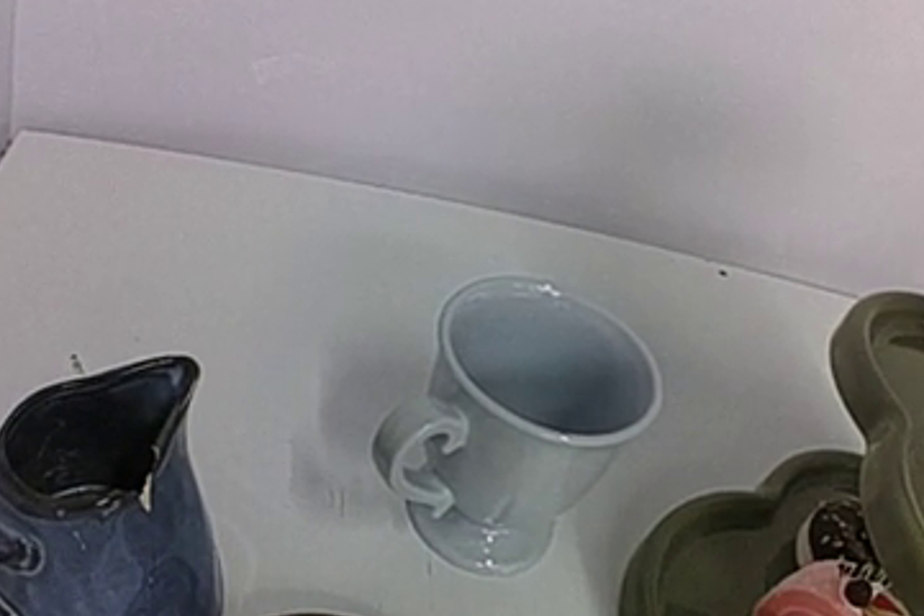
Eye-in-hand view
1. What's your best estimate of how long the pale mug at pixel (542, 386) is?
0.116 m
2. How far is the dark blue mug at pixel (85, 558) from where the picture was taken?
0.223 m
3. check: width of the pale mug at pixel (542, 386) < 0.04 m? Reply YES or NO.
NO
